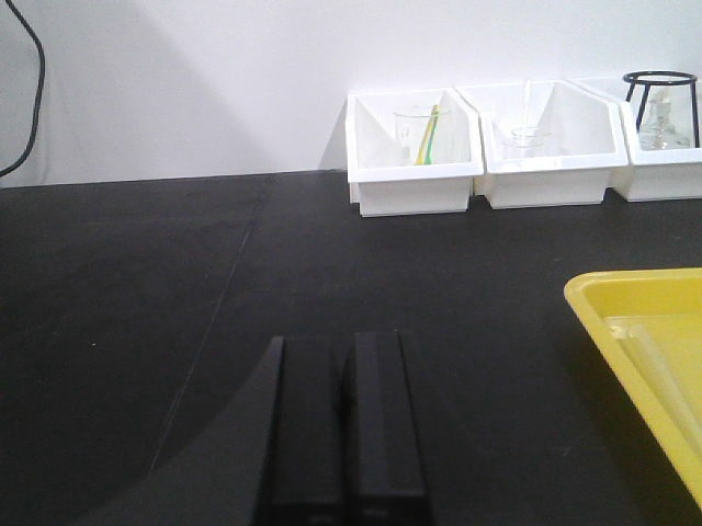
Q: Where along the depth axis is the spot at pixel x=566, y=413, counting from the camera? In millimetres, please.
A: 343 mm
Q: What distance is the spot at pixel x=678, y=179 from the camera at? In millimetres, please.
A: 626 mm
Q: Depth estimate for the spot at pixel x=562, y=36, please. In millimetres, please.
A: 768 mm
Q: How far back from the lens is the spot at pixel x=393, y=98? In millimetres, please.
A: 796 mm
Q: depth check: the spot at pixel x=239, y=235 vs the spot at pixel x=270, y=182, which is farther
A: the spot at pixel x=270, y=182
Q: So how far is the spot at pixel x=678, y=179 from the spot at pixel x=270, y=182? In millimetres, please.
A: 526 mm
